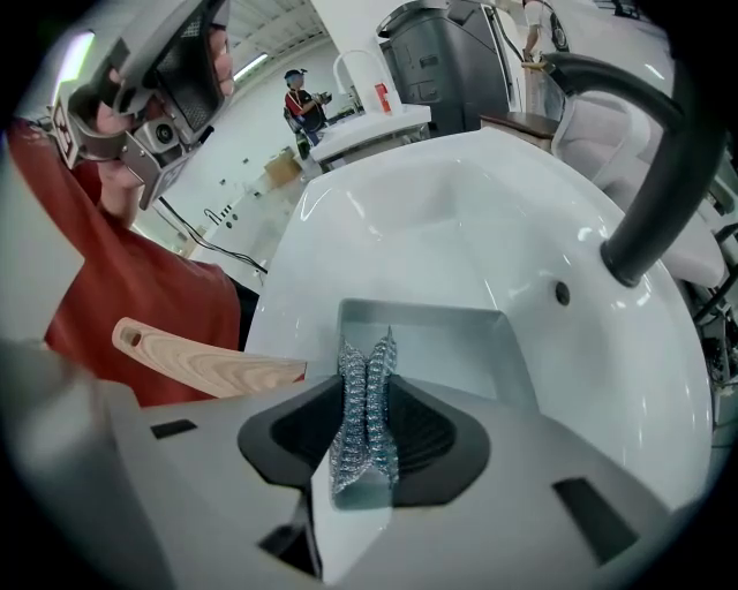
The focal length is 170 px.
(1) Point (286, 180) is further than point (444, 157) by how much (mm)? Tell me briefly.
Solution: Depth difference is 3237 millimeters.
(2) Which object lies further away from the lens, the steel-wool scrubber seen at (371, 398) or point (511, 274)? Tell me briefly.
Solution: Farther: point (511, 274)
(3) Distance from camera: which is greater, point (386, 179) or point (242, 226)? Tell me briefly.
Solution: That's point (242, 226).
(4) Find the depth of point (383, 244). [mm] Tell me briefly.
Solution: Estimated at 291 millimeters.
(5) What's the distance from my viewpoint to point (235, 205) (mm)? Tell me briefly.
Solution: It's 2093 millimeters away.
